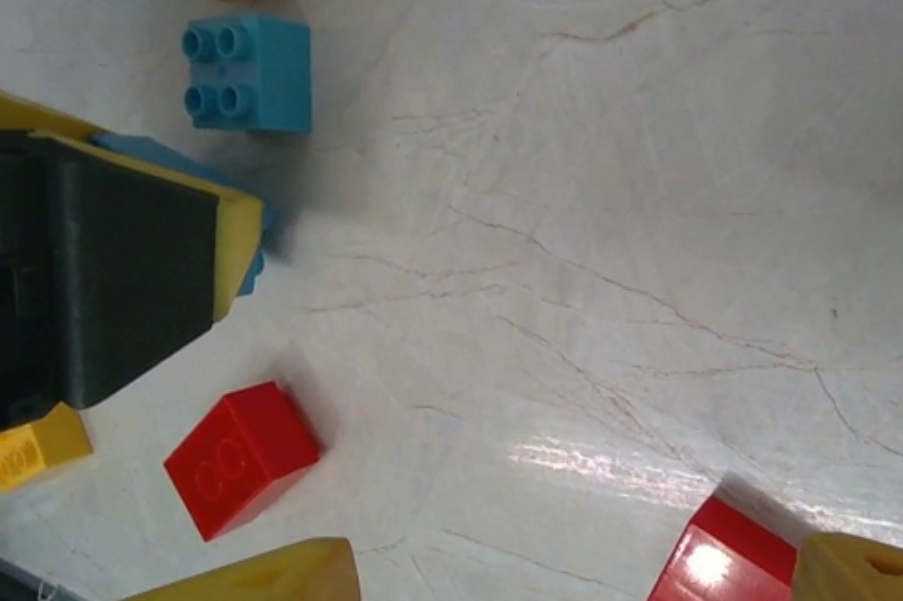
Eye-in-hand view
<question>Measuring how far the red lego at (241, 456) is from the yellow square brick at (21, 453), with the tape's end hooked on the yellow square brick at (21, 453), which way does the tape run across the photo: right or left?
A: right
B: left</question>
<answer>A</answer>
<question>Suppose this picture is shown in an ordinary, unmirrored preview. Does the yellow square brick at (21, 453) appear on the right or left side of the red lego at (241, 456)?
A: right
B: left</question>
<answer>B</answer>
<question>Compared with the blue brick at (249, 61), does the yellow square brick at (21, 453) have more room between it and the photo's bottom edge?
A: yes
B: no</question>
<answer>B</answer>
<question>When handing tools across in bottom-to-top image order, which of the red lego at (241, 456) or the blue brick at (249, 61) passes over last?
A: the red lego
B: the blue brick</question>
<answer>B</answer>
